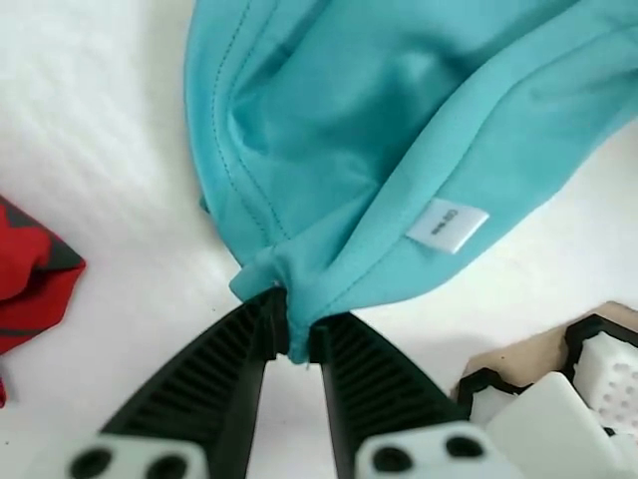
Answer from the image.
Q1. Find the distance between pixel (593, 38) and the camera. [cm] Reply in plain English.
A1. Around 13.4 cm.

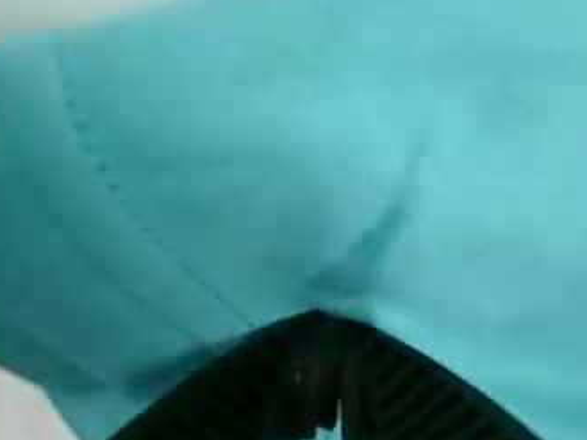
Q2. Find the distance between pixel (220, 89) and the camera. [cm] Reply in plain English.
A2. Around 11.2 cm.

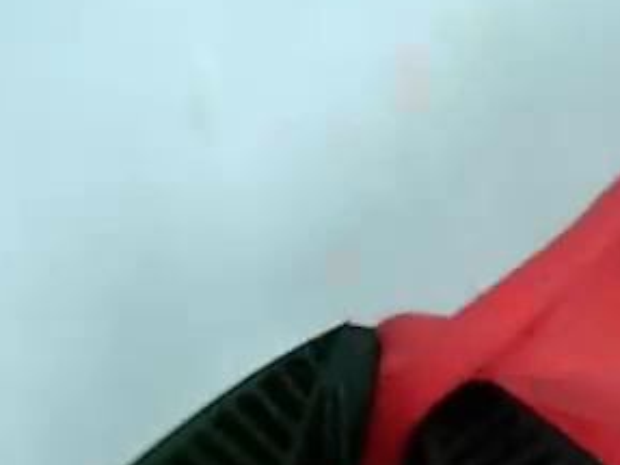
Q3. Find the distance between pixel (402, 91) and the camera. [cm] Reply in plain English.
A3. Around 32.9 cm.

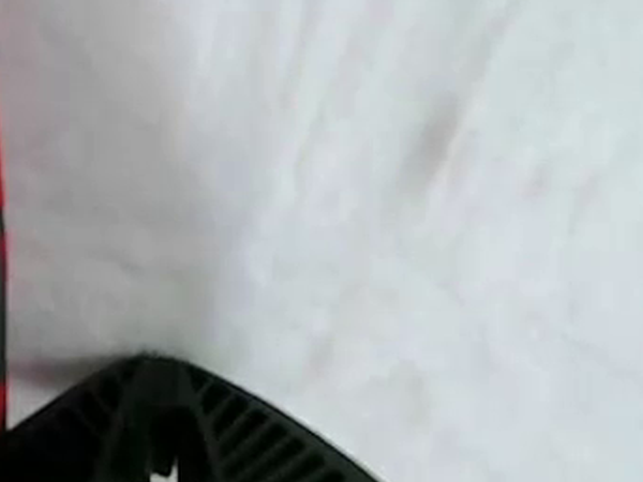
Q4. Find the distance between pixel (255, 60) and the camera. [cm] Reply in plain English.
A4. Around 12.3 cm.

